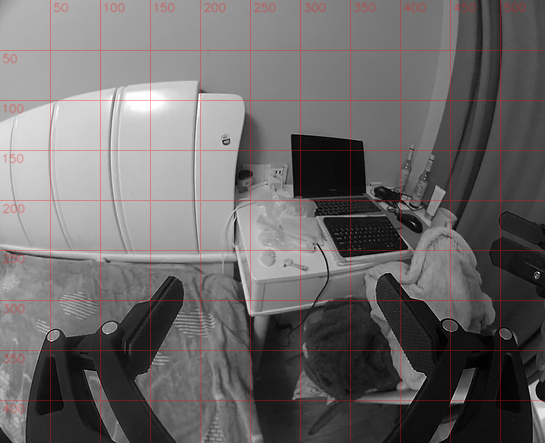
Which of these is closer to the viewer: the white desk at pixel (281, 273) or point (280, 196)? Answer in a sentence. Weighing the white desk at pixel (281, 273) against point (280, 196) for camera distance, the nearer is the white desk at pixel (281, 273).
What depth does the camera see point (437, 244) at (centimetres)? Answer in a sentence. In this image, the depth of point (437, 244) is roughly 38.9 cm.
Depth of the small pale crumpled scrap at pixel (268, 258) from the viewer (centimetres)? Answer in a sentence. The small pale crumpled scrap at pixel (268, 258) appears at a camera distance of 52.4 cm.
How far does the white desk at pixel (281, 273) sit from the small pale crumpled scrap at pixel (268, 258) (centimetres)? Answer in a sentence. The direct distance between the small pale crumpled scrap at pixel (268, 258) and the white desk at pixel (281, 273) works out to 4.5 cm.
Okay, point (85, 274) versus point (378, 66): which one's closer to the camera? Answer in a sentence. Between point (85, 274) and point (378, 66), the one more in the foreground is point (85, 274).
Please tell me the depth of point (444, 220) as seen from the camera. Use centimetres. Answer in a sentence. The camera's distance to point (444, 220) comes out to 67.0 cm.
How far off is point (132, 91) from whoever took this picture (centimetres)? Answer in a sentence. Point (132, 91) lies at roughly 48.5 cm from the camera.
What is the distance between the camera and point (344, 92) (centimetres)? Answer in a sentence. The depth at point (344, 92) is 71.0 cm.
